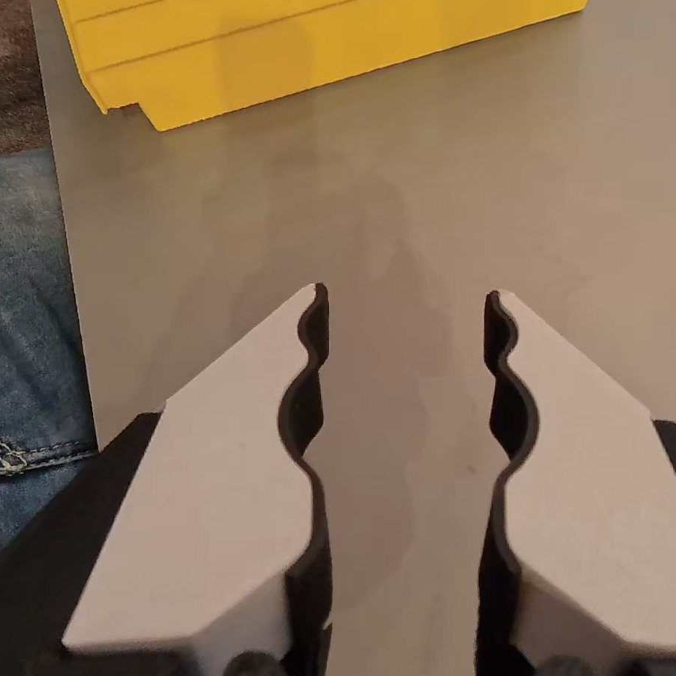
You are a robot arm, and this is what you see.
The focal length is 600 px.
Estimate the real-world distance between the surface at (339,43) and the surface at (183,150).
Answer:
10.4 cm.
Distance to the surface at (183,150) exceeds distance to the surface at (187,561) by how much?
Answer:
27.7 cm.
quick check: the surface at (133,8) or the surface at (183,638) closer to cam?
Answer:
The surface at (183,638).
